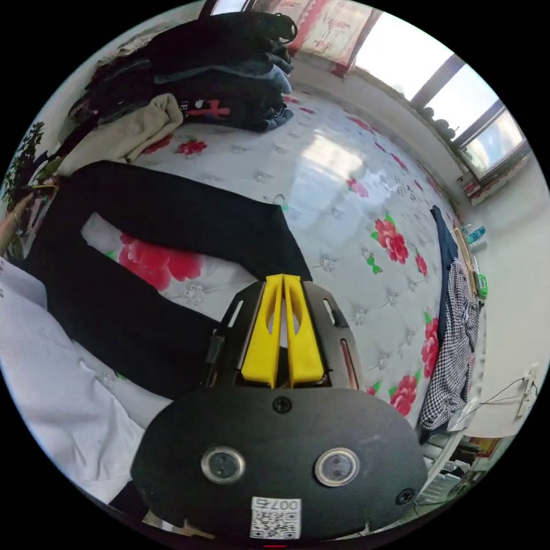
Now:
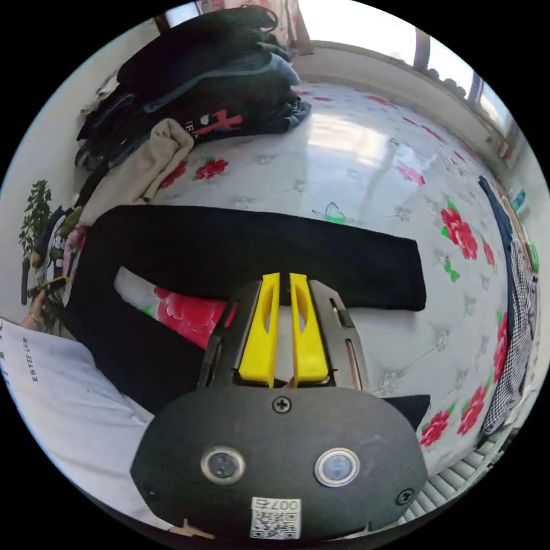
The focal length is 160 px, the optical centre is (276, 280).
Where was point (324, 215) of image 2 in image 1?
[272, 202]
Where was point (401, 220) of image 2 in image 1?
[334, 218]
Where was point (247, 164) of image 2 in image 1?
[223, 151]
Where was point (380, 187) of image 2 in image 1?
[325, 191]
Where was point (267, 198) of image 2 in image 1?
[231, 181]
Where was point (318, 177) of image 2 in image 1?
[276, 173]
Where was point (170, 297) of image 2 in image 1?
[133, 243]
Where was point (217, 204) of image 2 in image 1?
[190, 177]
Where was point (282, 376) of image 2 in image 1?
[217, 315]
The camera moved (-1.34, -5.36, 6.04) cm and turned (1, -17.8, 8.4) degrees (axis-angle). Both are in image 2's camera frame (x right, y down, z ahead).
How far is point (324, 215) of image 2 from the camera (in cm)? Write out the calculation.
Match in image 1: (272, 202)
Lens distortion: too large to triangulate
Depth ≈ 22.9 cm
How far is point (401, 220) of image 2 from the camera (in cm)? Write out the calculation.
Match in image 1: (334, 218)
Lens distortion: too large to triangulate
Depth ≈ 21.4 cm
